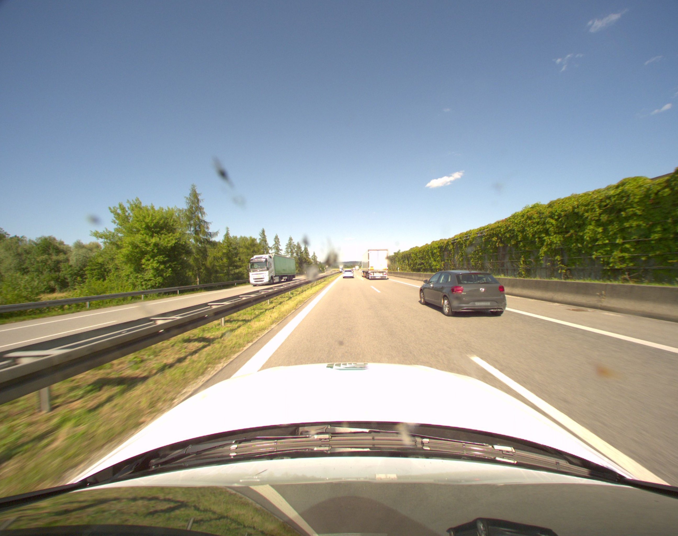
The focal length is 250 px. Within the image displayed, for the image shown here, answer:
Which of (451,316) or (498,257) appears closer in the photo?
(451,316)

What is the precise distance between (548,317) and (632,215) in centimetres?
591

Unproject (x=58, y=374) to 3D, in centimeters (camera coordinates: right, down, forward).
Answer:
(-292, 109, 260)

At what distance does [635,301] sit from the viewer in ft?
25.0

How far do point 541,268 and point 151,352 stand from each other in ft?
56.1

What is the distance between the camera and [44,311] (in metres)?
15.2

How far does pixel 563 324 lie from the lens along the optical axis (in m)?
6.43

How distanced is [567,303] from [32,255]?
126 meters

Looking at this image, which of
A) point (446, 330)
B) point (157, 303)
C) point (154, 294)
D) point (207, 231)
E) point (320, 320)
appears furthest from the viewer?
point (207, 231)

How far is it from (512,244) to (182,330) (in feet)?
57.2

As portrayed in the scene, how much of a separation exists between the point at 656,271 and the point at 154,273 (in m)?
31.2

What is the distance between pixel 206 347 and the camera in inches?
194

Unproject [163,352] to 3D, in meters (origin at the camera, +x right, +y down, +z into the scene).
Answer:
(-3.37, 1.58, 4.76)

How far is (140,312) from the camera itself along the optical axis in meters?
11.7

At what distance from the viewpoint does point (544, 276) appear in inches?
537

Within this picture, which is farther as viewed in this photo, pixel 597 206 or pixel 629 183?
pixel 597 206

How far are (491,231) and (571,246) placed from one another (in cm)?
628

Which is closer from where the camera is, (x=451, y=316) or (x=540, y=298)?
(x=451, y=316)

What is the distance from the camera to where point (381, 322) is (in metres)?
7.14

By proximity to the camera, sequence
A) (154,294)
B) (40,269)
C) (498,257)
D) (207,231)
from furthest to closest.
(40,269), (207,231), (154,294), (498,257)

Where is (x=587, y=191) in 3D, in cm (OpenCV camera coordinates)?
(1043, -314, 1084)

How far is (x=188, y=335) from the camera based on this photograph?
6014 mm

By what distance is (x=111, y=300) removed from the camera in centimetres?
1934
